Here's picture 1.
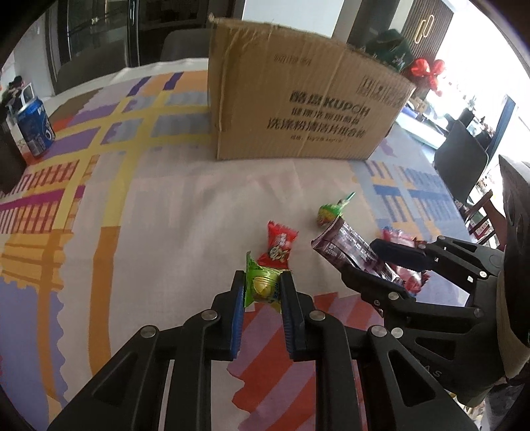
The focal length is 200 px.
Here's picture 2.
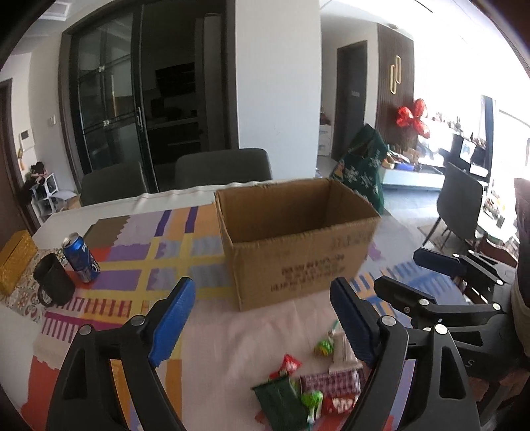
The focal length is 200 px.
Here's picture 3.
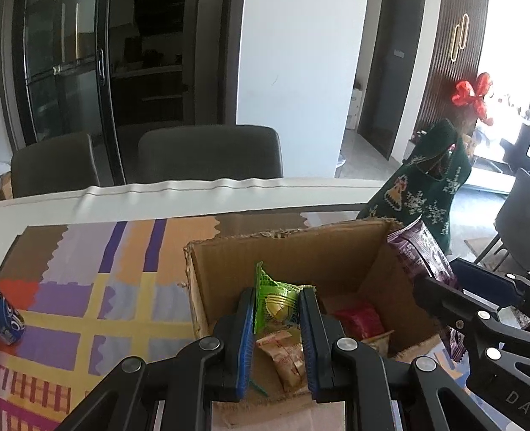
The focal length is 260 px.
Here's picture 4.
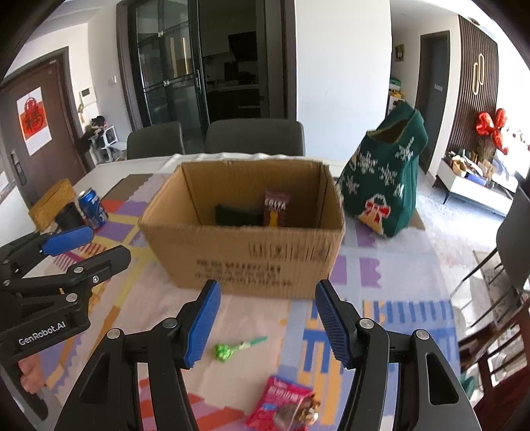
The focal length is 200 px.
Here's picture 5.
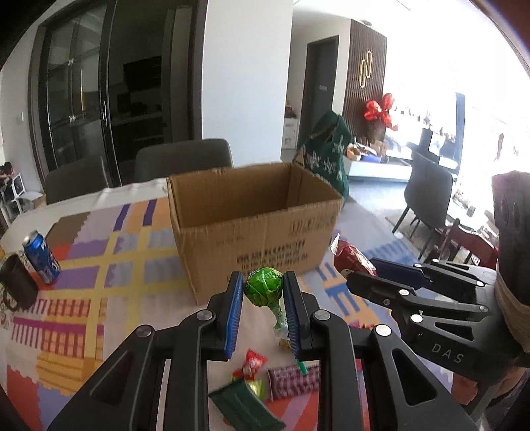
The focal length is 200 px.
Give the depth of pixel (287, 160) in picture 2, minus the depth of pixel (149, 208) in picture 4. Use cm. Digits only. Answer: 126.3
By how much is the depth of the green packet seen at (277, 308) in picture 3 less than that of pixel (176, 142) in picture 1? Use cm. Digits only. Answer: 12.1
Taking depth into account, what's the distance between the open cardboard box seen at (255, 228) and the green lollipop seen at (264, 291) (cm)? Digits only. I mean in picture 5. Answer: 12.4
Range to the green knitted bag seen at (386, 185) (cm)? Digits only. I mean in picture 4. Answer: 30.9
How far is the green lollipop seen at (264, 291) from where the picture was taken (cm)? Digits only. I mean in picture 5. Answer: 11.2
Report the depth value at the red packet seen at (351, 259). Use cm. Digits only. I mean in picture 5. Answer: 13.8
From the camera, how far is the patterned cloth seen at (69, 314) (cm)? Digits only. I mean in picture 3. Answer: 29.2
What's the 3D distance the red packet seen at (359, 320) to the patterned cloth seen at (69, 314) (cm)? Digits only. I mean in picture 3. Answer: 41.8
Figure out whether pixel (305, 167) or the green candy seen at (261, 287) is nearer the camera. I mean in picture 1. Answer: green candy seen at (261, 287)
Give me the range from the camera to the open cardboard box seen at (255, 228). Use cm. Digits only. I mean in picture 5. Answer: 23.2
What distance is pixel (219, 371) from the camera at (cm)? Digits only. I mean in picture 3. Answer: 6.6
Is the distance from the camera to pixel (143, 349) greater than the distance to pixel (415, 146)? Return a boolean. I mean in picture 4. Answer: false
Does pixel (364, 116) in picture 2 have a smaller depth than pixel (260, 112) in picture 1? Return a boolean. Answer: false
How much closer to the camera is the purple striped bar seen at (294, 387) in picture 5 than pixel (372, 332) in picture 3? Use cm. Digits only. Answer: 9.3
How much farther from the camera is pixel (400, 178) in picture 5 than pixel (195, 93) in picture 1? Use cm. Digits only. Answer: 222.1
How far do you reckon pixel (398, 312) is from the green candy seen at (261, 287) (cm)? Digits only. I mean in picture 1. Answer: 8.0
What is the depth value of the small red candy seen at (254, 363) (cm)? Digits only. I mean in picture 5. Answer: 20.8
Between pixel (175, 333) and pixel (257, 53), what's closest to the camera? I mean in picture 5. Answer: pixel (175, 333)
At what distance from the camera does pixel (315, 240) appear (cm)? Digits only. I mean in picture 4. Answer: 18.8
